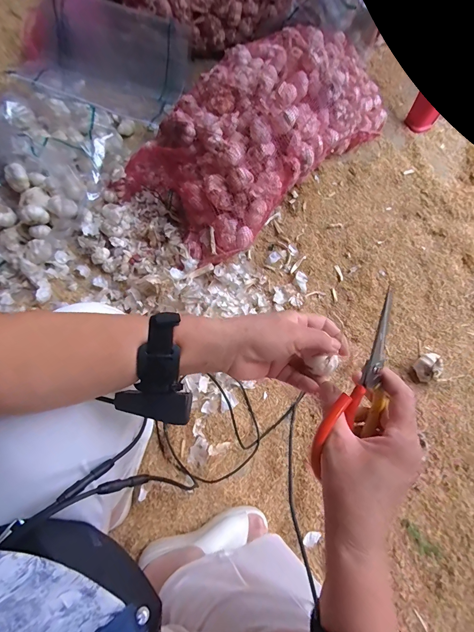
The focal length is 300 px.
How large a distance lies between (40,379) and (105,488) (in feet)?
0.458

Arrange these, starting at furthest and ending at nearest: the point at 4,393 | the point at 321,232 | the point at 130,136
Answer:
the point at 130,136 > the point at 321,232 > the point at 4,393

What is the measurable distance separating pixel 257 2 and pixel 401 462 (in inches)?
48.06

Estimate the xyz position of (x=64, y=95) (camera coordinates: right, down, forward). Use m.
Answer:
(-0.476, -0.611, 0.838)

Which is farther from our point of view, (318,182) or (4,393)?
(318,182)

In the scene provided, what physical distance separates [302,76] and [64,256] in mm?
738

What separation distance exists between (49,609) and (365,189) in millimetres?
993

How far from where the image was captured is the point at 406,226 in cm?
82.2

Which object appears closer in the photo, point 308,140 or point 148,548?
point 148,548

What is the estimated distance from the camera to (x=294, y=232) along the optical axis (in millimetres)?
816

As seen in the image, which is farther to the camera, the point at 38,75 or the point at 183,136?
the point at 38,75

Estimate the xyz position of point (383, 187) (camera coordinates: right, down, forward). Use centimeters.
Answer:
(42.0, -36.7, 86.5)

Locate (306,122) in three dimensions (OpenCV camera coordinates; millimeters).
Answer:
(162, -452, 708)

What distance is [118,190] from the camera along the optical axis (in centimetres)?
81.2

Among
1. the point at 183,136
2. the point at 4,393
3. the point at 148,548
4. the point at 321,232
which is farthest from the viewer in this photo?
the point at 321,232

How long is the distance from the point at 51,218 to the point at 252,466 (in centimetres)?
76.9

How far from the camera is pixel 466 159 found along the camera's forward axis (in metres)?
0.911

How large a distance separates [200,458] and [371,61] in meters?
1.281

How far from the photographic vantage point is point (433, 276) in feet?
2.539

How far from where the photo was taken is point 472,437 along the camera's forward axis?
0.668m

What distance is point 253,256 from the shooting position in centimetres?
81.3

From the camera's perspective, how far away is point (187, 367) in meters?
0.284

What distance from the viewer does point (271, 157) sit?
27.71 inches
